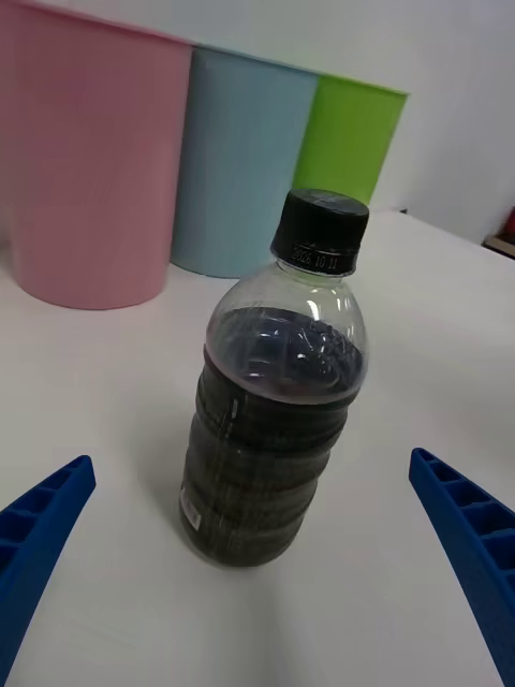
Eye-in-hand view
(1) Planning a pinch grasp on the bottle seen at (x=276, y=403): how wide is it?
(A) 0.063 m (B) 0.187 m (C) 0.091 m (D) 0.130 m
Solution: (A)
